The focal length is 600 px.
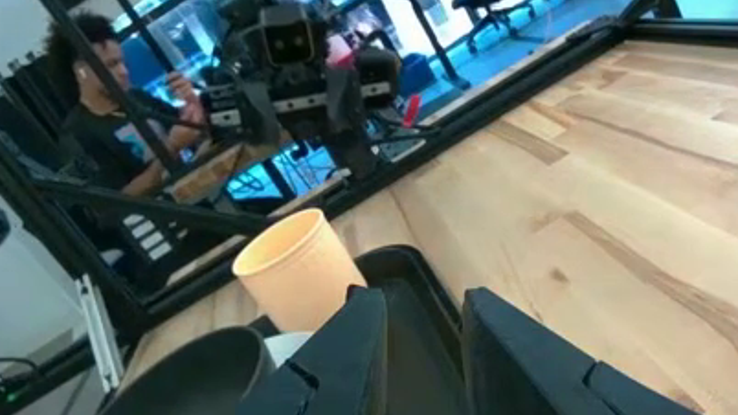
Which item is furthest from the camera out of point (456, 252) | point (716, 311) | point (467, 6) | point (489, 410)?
point (467, 6)

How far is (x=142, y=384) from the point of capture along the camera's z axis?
1.378 ft

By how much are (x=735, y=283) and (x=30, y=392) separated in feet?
2.802

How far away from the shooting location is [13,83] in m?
4.238

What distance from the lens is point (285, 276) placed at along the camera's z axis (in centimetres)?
45.5

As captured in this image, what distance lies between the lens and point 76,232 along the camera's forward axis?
757 millimetres

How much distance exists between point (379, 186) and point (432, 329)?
1.197 ft

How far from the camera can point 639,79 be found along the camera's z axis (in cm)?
62.6

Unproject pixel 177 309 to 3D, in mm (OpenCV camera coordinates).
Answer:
(-255, 136, 795)

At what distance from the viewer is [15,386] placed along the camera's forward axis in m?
0.824

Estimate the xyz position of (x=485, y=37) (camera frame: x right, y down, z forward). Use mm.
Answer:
(955, -1390, 4913)

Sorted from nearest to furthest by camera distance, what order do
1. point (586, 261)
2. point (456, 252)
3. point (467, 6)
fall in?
point (586, 261) → point (456, 252) → point (467, 6)

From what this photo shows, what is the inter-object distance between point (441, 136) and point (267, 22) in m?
0.299

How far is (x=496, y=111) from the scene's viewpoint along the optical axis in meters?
0.771

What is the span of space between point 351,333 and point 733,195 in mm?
379

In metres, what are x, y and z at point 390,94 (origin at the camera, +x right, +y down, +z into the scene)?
(0.021, -0.110, 0.589)

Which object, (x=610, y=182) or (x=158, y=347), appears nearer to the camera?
(x=610, y=182)

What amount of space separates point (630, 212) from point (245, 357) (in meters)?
0.287

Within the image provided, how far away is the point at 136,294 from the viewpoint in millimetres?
833

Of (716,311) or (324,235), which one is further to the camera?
(324,235)

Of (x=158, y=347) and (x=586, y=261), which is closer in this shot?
(x=586, y=261)

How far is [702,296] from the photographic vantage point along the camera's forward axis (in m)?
0.319

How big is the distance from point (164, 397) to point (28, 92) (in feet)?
15.043
